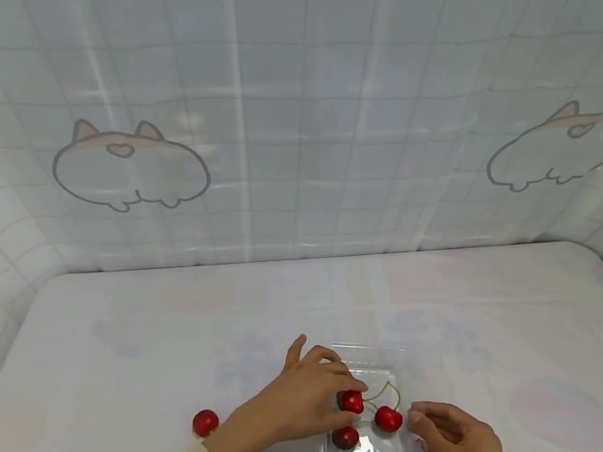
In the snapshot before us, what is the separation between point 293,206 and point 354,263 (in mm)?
181

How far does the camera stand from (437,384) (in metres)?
0.57

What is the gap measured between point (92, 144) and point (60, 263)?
319 millimetres

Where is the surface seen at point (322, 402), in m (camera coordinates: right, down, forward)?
(0.022, 0.213, 0.451)

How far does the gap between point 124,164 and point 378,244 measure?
1.485ft

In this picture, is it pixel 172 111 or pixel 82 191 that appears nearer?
pixel 172 111

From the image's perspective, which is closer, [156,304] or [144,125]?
[144,125]

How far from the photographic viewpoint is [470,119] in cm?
52.3

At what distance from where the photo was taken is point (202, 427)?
0.52m

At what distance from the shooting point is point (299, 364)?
50.0 cm

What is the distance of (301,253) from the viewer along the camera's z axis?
746 millimetres

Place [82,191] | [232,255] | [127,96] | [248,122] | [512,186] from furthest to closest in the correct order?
1. [232,255]
2. [512,186]
3. [82,191]
4. [248,122]
5. [127,96]

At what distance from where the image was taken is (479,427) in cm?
46.3

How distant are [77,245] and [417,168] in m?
0.57

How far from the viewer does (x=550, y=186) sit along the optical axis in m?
0.66

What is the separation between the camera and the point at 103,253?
27.07 inches

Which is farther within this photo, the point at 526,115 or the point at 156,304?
the point at 156,304

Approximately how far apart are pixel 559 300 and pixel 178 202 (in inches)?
24.81

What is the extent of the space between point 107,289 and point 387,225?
0.50 meters

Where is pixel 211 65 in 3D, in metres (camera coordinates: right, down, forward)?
(-0.100, -0.198, 0.436)

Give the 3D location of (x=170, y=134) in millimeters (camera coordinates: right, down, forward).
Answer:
(-167, -129, 499)

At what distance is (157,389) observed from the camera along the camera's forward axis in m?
0.56

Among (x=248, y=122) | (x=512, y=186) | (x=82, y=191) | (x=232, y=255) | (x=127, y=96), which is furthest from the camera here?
(x=232, y=255)
